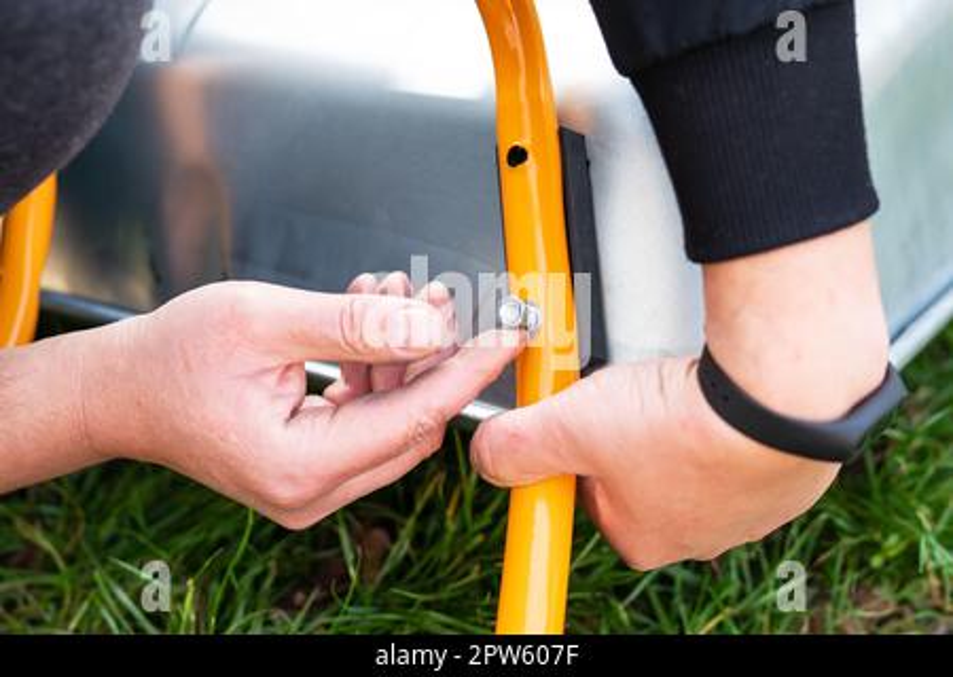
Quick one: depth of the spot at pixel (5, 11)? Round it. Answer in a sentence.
The camera's distance to the spot at pixel (5, 11) comes out to 27 inches.

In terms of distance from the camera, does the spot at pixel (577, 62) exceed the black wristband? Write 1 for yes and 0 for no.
1

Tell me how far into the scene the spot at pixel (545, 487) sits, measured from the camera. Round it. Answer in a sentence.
In this image, the depth of the spot at pixel (545, 487) is roughly 32 inches.

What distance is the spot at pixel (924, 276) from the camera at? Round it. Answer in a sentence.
The camera is separated from the spot at pixel (924, 276) by 38 inches.

